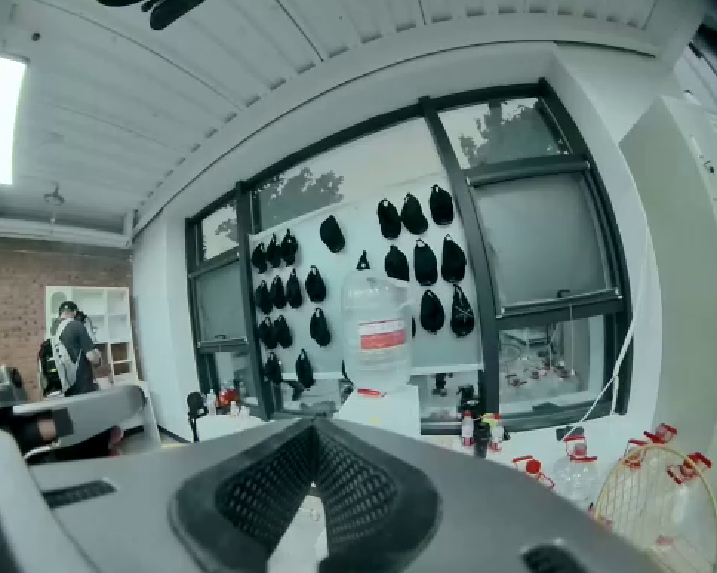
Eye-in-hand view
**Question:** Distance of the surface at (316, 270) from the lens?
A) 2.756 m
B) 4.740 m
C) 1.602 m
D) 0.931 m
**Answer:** C

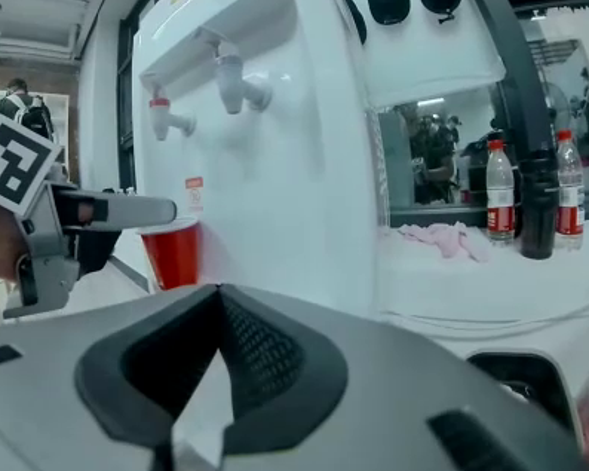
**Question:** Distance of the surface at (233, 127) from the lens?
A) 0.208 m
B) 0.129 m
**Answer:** A

